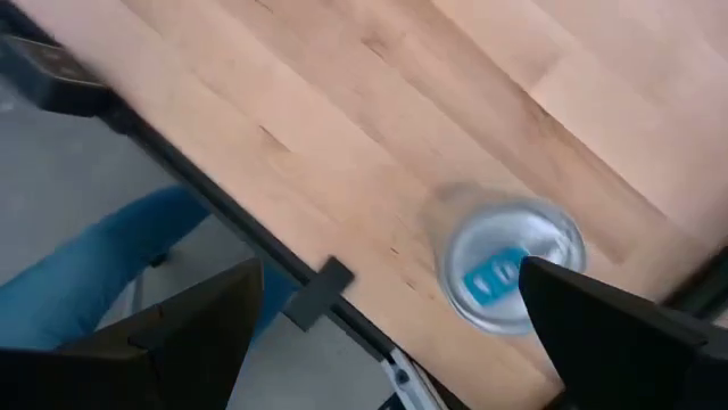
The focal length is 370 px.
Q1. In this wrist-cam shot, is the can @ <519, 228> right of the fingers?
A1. yep

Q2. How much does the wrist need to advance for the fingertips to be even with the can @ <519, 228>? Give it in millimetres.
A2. 28 mm

